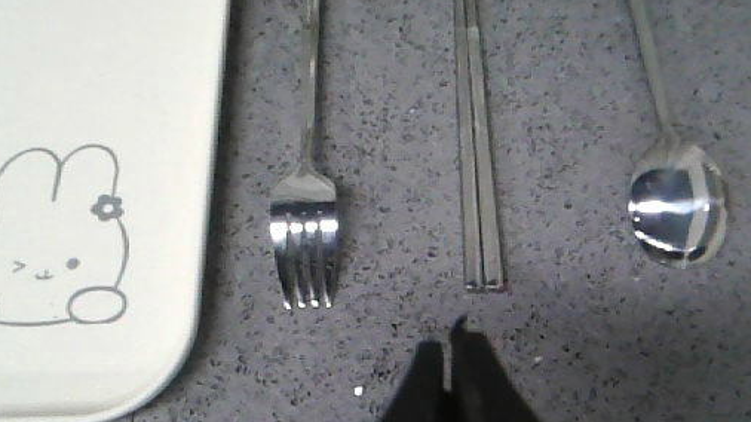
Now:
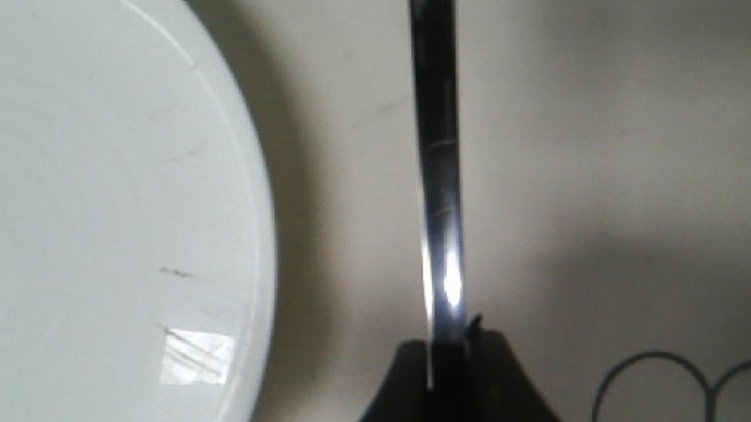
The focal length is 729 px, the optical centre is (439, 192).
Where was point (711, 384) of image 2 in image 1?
[61, 158]
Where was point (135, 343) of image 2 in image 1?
out of view
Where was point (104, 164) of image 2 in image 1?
out of view
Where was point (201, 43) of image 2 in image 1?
out of view
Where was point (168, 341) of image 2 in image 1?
out of view
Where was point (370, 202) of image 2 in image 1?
out of view
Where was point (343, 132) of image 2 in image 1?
out of view
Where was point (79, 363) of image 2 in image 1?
out of view
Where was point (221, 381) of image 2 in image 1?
out of view
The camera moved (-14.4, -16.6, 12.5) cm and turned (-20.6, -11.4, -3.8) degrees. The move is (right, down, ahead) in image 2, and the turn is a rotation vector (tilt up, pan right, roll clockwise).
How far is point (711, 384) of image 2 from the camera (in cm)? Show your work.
Match in image 1: (61, 158)
Lens distortion: small
Without the rotation = (61, 158) rotated by (20.6, 11.4, 3.8) degrees = (218, -129)
Disparity in y = -129 − 384 = -513 px
Pixels from centre = -129 − 192 = -321 px
Depth = (focal length × move down − pixels from centre × move ahead) / disparity = (729 × (-16.6) − (-321) × 12.5) / (-513) = (-12101.4 − (-4012.5)) / (-513) = -8088.9 / (-513) = 15.8 cm
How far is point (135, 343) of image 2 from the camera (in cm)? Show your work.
Match in image 1: out of view, so can't triangulate
Depth ≈ 18.4 cm
